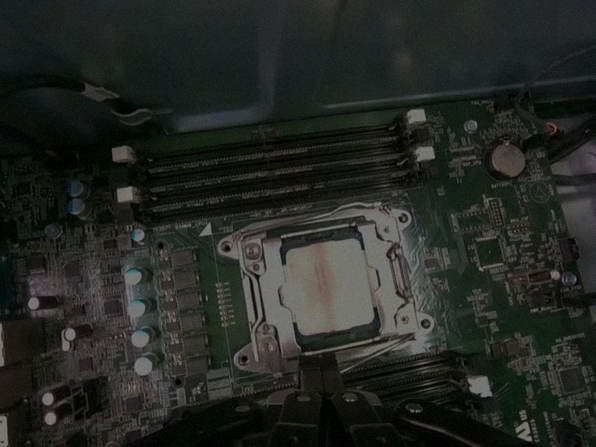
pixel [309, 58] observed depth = 15.2 centimetres
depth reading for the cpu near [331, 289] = 18.1 centimetres
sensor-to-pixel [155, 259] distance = 18.2 centimetres
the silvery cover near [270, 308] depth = 17.9 centimetres
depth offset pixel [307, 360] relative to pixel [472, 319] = -4.4 centimetres
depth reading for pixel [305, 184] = 19.6 centimetres
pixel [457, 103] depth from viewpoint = 21.3 centimetres
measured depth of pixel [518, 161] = 20.5 centimetres
